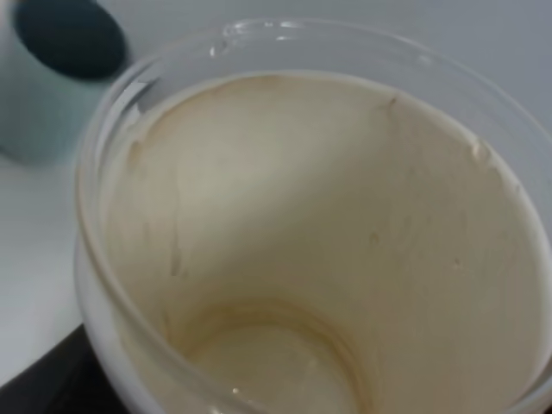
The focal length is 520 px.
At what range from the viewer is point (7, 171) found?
36.7 cm

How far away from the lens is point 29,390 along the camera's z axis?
0.08 meters

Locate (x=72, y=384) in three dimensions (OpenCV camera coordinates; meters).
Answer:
(-0.032, 0.027, 0.081)

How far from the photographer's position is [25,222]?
36.0cm

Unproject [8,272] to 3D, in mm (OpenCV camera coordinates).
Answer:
(-172, 42, 339)

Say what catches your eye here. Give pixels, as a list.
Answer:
- held cup [60,78]

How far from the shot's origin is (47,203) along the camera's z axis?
1.233 ft

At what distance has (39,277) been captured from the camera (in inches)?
13.80

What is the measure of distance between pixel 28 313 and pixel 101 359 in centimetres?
27.7

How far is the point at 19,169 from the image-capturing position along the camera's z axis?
37.2 centimetres

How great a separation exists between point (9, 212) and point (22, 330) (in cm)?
8.1

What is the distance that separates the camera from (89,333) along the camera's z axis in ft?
0.32

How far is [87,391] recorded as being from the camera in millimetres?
87
